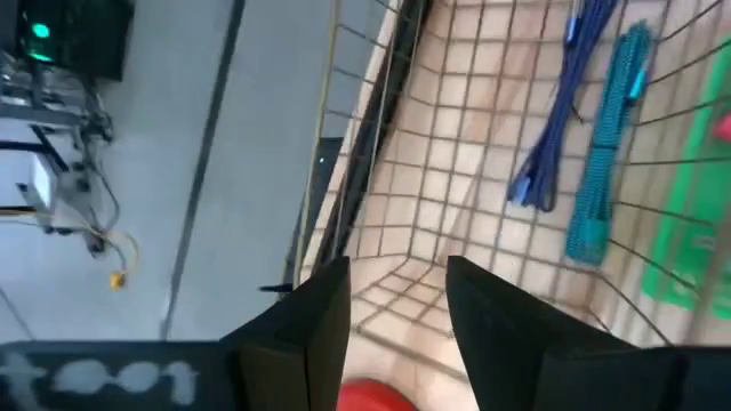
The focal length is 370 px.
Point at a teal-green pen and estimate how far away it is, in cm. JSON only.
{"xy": [612, 144], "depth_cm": 27.0}
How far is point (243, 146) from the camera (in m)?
1.788
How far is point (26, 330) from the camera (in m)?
3.251
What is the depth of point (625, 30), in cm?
26.9
